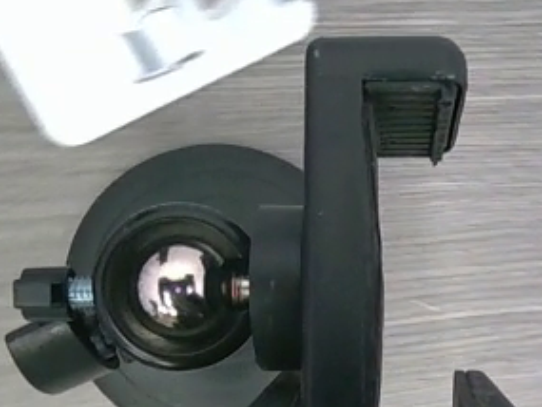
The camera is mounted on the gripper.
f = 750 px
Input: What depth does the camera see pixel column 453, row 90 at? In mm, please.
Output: ~131 mm.
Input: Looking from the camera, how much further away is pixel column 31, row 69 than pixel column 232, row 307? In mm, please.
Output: ~158 mm.
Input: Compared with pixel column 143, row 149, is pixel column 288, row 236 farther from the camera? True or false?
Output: False.
